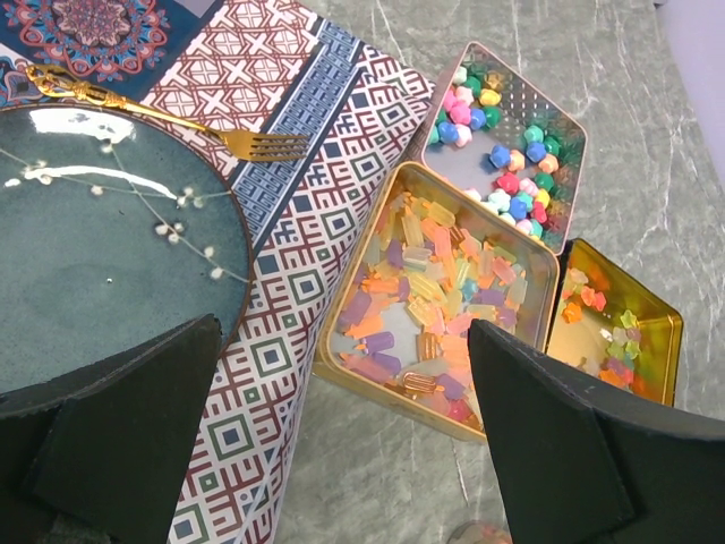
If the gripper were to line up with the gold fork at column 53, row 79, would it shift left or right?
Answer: Left
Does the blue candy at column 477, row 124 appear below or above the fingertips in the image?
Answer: Above
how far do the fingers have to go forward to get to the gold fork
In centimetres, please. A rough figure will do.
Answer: 22 cm
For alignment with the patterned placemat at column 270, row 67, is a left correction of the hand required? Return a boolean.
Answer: True
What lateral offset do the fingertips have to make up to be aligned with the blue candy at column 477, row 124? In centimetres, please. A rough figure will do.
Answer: Right 12 cm
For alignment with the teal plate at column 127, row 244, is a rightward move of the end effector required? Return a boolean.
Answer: False
